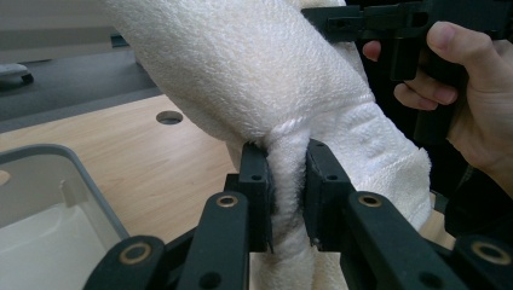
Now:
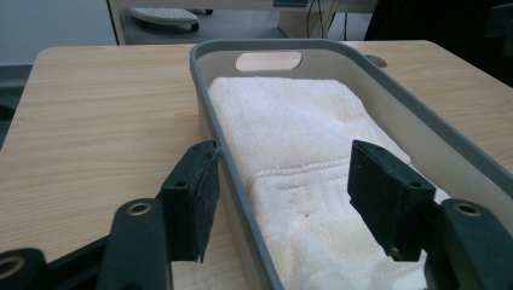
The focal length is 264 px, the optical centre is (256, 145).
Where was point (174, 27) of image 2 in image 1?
[1, 82]
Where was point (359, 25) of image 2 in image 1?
hidden
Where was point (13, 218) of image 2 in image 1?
out of view
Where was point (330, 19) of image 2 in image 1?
hidden
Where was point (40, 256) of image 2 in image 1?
on the gripper
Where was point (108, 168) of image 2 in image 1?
out of view
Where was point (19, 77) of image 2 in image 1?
out of view
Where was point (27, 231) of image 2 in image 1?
out of view
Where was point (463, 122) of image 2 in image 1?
hidden
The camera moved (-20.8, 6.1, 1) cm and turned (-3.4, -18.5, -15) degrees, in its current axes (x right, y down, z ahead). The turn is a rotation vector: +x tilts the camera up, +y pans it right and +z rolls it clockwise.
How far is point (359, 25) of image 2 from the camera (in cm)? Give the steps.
Same point in image 1: hidden, so can't triangulate
Depth by eye ~ 180.6 cm
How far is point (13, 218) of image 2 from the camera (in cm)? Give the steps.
Same point in image 1: out of view, so can't triangulate
Depth by eye ~ 20.6 cm
